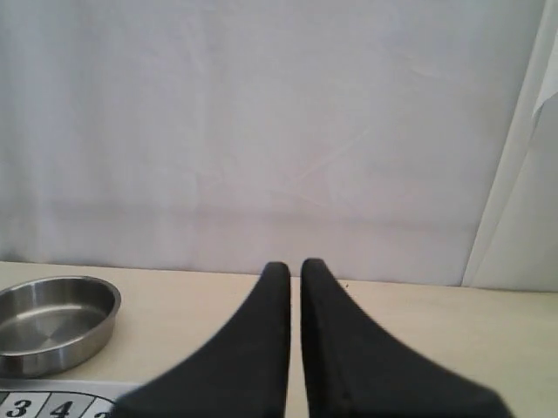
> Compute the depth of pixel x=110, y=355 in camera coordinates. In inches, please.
21.1 inches
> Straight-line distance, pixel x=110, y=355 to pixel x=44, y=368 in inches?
3.0 inches
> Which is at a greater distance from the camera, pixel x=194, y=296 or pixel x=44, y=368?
pixel x=194, y=296
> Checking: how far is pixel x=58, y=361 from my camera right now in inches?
19.2 inches
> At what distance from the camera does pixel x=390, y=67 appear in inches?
25.2 inches
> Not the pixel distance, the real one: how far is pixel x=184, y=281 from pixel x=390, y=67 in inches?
18.6 inches
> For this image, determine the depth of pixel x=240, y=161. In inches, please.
27.3 inches
